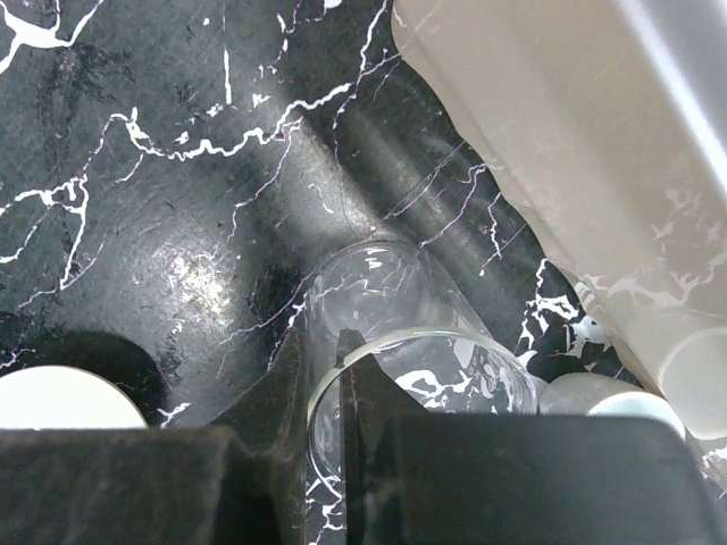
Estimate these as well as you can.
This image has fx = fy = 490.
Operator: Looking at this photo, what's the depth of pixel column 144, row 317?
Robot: Roughly 0.178 metres.
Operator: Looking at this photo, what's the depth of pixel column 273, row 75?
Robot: Roughly 0.168 metres.
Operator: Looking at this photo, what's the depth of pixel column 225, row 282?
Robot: Roughly 0.180 metres.
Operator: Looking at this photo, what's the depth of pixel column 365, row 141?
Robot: Roughly 0.179 metres.
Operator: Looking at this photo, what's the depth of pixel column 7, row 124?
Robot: Roughly 0.156 metres.
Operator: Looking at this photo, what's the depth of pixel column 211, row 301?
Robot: Roughly 0.181 metres.
